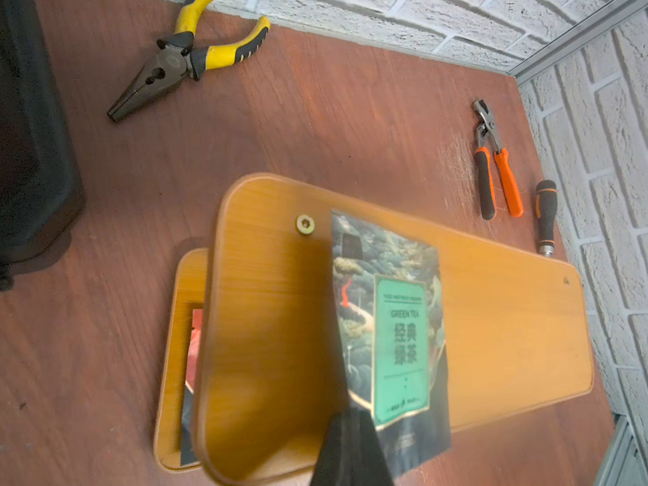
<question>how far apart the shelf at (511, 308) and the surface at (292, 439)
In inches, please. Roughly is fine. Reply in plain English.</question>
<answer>About 6 inches apart.</answer>
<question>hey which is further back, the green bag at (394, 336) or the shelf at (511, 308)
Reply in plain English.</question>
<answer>The shelf, by depth.</answer>
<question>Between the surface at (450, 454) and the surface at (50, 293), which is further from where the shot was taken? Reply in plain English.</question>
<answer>I'd go with the surface at (450, 454).</answer>
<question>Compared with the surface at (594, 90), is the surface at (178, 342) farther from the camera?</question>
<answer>No.</answer>
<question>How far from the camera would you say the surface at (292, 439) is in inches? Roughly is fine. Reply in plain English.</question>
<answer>It's 4 inches away.</answer>
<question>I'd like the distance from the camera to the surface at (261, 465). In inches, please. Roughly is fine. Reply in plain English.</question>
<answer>The surface at (261, 465) sits about 4 inches away.</answer>
